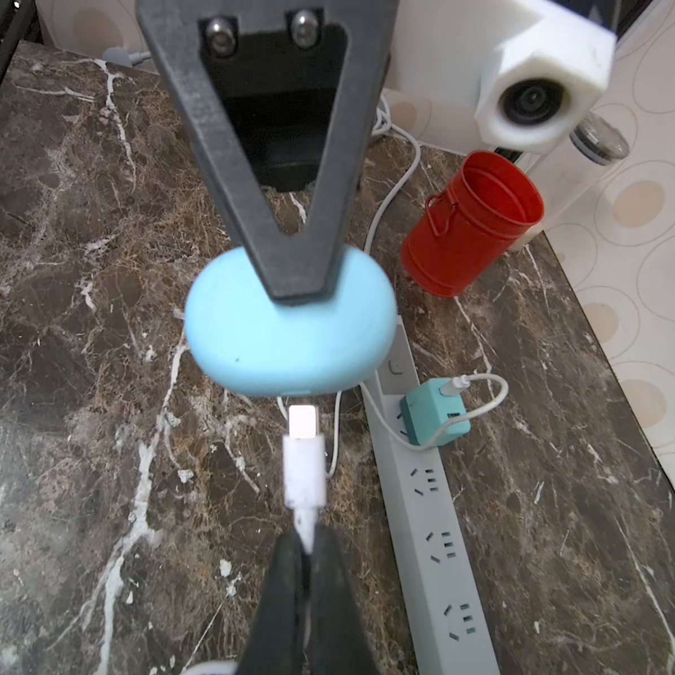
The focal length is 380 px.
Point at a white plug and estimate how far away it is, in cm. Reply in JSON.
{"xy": [301, 444], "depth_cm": 9.8}
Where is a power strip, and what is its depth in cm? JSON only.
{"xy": [448, 622], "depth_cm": 25.0}
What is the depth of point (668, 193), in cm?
47.8
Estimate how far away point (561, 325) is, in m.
0.487
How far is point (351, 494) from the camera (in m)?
0.301
